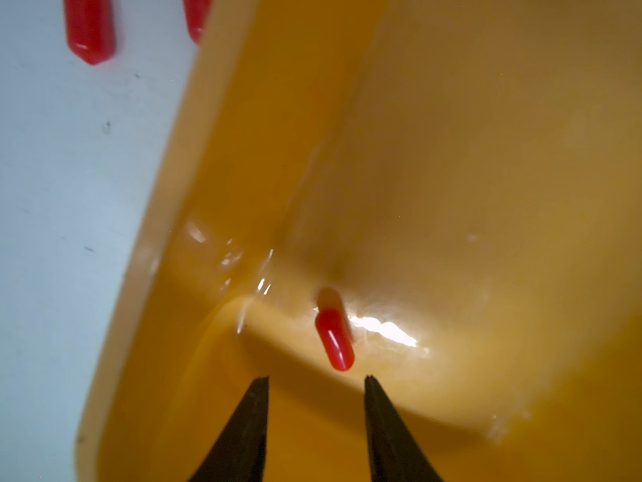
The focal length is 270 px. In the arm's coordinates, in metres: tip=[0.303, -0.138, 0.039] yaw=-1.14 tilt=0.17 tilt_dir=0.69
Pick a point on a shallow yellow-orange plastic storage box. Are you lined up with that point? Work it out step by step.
Shallow yellow-orange plastic storage box: pixel (449, 159)
Spot straight below the gripper: (318, 334)
Offset right in the picture ≈ 0.048 m
Offset up in the picture ≈ 0.071 m
Picture right, in the arm's axes = (cos(yaw), sin(yaw)) = (cos(-1.14), sin(-1.14)) = (0.418, -0.909)
Picture up, in the arm's axes = (-sin(yaw), cos(yaw)) = (0.909, 0.418)
Move = offset right × picture right + offset up × picture up = 0.048 × (0.418, -0.909) + 0.071 × (0.909, 0.418) = (0.085, -0.014) m
Goal = tip + move = (0.303, -0.138) + (0.085, -0.014) = (0.388, -0.152) m
Length of the move = √(0.085² + (-0.014)²) = 0.086 m
Lined up (within 0.02 m)? 0.086 ≥ 0.02, so no
